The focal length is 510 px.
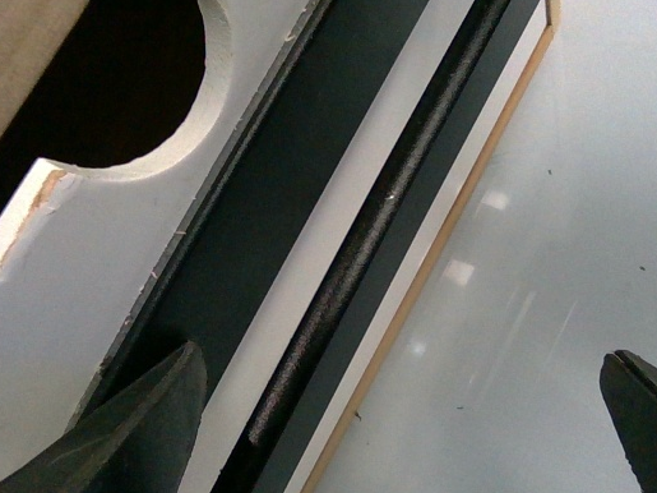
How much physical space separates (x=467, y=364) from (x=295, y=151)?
0.168m

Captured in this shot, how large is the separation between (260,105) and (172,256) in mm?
32

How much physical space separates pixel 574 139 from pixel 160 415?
0.243 meters

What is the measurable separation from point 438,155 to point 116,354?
0.234ft

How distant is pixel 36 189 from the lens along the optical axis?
74 mm

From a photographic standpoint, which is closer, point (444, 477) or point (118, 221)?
point (118, 221)

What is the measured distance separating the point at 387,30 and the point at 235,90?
0.129 ft

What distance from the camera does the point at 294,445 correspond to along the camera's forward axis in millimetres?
95

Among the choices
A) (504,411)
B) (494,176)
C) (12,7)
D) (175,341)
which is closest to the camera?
(12,7)

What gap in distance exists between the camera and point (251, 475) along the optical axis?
0.285 ft

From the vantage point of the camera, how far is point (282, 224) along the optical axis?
0.358 feet

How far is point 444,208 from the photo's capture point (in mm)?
246

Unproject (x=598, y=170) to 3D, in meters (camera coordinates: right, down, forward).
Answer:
(0.132, -0.037, 0.243)

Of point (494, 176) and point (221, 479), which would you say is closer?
point (221, 479)

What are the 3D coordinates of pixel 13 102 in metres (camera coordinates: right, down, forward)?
(-0.048, -0.022, 0.080)

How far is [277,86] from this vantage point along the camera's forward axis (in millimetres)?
95

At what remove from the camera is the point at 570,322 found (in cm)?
22.4

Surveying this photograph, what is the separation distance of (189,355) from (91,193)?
1.34 inches

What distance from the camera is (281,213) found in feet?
0.354

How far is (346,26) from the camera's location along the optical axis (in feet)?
0.334

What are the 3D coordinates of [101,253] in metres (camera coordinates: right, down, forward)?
(-0.037, 0.001, 0.084)

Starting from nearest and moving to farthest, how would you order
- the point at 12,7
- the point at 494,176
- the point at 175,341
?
1. the point at 12,7
2. the point at 175,341
3. the point at 494,176

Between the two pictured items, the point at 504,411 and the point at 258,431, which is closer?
the point at 258,431
